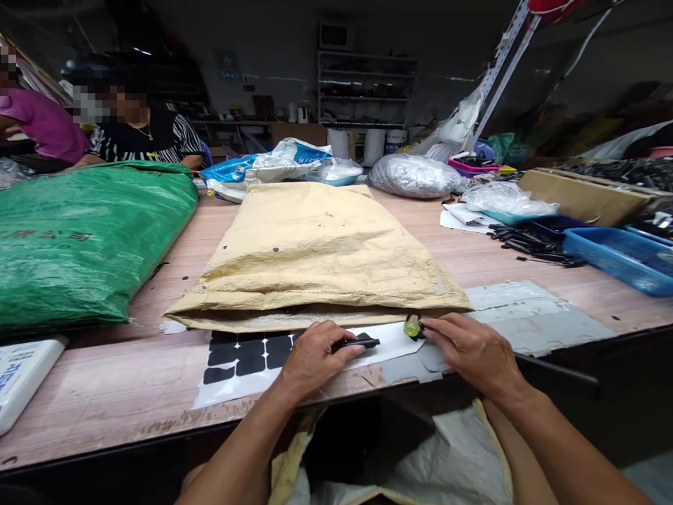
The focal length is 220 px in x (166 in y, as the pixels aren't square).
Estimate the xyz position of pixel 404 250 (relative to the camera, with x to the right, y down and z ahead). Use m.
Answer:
(0.152, -0.007, 0.493)

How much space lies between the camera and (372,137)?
11.774ft

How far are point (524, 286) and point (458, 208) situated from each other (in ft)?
1.650

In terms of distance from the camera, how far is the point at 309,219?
557 millimetres

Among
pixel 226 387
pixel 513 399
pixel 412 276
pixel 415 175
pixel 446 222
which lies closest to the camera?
pixel 513 399

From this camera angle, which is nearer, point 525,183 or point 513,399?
point 513,399

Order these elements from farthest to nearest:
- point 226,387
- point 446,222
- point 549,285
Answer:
1. point 446,222
2. point 549,285
3. point 226,387

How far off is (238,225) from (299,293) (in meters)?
0.312

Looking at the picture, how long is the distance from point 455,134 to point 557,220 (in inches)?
30.96

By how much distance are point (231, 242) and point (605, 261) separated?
0.923 metres

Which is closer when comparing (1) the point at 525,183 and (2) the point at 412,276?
(2) the point at 412,276

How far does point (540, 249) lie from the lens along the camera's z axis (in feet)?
1.996

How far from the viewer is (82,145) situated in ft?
5.284

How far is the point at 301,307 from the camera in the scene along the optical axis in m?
0.401

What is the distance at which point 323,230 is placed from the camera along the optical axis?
52.1 centimetres

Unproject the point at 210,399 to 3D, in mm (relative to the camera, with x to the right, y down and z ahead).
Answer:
(-162, 250, 282)

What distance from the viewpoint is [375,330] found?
1.227 feet

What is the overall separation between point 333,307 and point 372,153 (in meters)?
4.088

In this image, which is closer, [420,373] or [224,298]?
[420,373]

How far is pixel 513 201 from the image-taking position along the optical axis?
71.0 cm

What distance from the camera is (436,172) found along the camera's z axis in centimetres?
87.5

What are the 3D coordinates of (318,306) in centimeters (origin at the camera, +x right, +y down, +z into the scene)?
(-3.5, 13.2, 40.4)

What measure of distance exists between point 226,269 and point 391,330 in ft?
1.172
